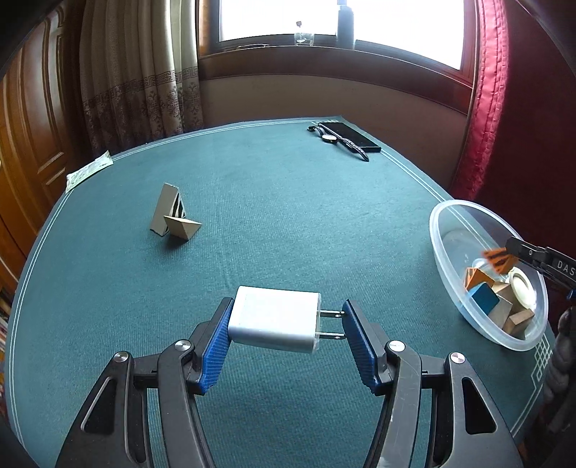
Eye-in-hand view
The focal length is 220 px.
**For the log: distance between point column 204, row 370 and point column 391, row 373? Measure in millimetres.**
67 millimetres

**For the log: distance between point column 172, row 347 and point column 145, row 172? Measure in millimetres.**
377 millimetres

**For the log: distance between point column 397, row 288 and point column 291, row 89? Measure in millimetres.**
738 millimetres

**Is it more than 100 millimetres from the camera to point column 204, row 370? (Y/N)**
N

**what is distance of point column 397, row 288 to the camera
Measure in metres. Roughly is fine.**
0.19 metres

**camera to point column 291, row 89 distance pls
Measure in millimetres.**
639 millimetres

